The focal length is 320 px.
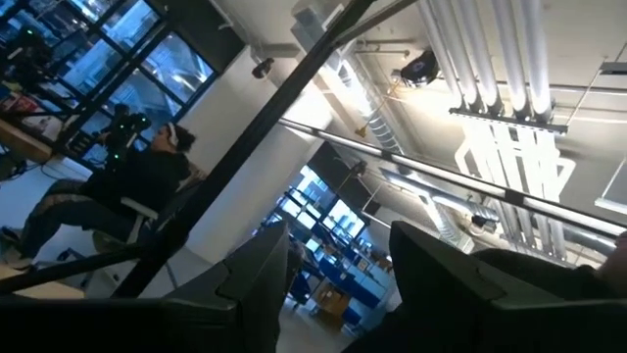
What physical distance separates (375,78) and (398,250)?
3615 millimetres

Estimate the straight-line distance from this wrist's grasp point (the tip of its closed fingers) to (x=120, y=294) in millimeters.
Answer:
688

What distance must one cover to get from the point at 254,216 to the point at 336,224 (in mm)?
1354

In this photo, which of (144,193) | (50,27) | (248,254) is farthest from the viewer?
(50,27)

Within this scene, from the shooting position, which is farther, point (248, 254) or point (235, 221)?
point (235, 221)

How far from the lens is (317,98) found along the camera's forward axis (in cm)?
429.2

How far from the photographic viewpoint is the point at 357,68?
3229 millimetres

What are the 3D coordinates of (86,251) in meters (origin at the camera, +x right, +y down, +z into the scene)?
(-1.680, 0.528, 2.307)

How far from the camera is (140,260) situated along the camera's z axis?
0.628 metres

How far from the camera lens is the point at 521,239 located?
336.6 centimetres

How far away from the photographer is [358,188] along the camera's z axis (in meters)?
5.512

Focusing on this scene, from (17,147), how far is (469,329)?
1964 millimetres

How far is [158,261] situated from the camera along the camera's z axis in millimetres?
642

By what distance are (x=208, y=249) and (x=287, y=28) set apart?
3.170 m

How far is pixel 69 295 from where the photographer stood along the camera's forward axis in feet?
2.318

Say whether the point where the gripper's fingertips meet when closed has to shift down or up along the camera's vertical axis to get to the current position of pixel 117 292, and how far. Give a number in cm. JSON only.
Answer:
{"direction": "down", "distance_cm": 20.7}

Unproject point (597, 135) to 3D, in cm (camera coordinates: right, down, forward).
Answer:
(186.5, -29.0, 207.8)

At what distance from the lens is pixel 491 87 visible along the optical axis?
6.384 feet

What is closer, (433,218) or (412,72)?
(412,72)

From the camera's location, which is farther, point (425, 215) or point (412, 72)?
point (425, 215)

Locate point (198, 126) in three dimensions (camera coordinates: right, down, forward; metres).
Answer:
(-1.614, -0.739, 4.367)

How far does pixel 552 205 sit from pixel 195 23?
14.356 ft

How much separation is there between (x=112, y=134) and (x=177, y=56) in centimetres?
265.1

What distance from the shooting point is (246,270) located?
6.8 centimetres

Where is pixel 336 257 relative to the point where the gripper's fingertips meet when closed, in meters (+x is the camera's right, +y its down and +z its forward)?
(0.334, 1.253, 5.094)

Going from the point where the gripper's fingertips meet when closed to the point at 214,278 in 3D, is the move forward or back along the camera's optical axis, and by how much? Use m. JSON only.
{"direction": "back", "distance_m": 0.046}

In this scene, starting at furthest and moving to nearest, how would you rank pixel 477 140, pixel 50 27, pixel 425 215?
1. pixel 425 215
2. pixel 50 27
3. pixel 477 140
